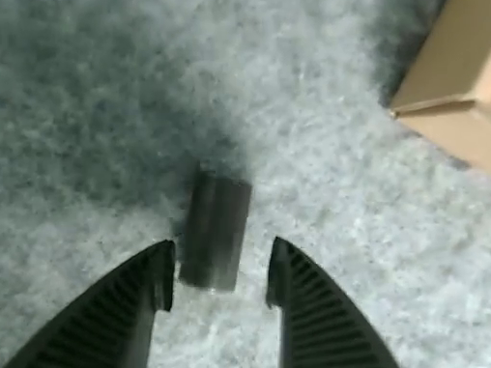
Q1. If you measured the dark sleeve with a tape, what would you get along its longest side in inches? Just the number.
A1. 1.3

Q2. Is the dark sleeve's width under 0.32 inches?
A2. Nope.

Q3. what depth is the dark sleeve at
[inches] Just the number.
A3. 5.1

